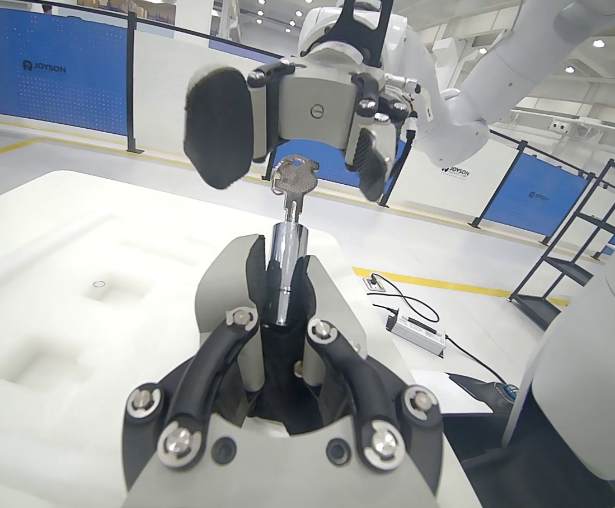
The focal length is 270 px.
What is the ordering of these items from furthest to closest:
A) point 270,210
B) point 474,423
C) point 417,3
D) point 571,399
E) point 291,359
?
point 417,3
point 270,210
point 474,423
point 571,399
point 291,359

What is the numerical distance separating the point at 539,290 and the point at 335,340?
3119 millimetres

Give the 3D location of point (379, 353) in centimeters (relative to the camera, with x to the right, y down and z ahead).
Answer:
(9.1, 12.7, 34.5)

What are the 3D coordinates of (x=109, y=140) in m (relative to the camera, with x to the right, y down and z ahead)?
(-2.015, -1.162, 2.535)

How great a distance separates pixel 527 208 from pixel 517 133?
5.818 feet

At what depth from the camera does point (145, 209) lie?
0.451m

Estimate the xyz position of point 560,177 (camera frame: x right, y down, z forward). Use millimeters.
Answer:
(3308, -1002, 3568)

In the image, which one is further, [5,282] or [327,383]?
[5,282]

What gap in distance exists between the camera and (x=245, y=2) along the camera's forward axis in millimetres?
4717

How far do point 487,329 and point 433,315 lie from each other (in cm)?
38.4

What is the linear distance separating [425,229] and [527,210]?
188.5cm

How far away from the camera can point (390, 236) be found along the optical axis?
2.605 metres

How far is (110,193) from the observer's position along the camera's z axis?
1.503 ft

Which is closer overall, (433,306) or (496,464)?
(496,464)

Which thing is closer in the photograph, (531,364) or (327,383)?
(327,383)

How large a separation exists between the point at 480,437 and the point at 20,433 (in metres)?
0.770

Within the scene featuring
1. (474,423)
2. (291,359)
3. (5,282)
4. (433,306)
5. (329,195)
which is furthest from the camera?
(329,195)

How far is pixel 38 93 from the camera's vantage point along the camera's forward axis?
218.4cm

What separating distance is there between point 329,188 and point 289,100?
3174mm

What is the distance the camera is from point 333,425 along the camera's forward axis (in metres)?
0.064

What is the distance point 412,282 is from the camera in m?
1.967

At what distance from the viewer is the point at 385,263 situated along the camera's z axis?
6.905 feet

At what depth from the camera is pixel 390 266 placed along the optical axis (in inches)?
81.98
